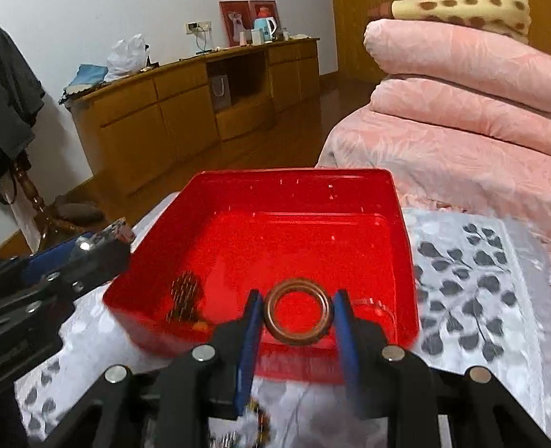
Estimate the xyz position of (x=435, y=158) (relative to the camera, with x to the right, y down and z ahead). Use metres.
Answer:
(0.373, -0.155, 0.606)

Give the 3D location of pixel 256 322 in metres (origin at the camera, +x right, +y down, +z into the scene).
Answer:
(-0.007, 0.034, 0.097)

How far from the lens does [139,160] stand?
4.859ft

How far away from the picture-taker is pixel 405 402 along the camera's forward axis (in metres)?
0.055

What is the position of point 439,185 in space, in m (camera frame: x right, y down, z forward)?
(0.379, -0.092, 0.605)

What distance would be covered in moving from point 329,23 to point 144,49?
9.059 feet

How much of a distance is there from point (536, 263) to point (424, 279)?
158mm

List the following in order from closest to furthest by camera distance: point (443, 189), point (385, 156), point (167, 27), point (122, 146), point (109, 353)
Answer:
point (109, 353)
point (443, 189)
point (385, 156)
point (122, 146)
point (167, 27)

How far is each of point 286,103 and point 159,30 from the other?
1.202 meters

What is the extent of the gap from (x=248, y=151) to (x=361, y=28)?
2.668 metres

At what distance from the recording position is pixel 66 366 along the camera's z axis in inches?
8.95

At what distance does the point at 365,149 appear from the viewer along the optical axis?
0.691 m

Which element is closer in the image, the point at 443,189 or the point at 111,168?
the point at 443,189

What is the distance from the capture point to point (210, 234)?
381 millimetres

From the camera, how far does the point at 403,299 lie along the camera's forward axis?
0.709ft

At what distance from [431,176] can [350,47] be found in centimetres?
351.1

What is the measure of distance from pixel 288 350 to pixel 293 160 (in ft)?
5.064

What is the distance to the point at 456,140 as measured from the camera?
653 mm

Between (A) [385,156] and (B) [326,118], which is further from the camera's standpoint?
(B) [326,118]

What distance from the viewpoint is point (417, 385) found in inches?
2.35

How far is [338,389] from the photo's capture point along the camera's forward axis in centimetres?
19.7

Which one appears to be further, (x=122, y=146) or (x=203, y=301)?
(x=122, y=146)

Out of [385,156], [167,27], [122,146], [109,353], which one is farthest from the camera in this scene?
[167,27]
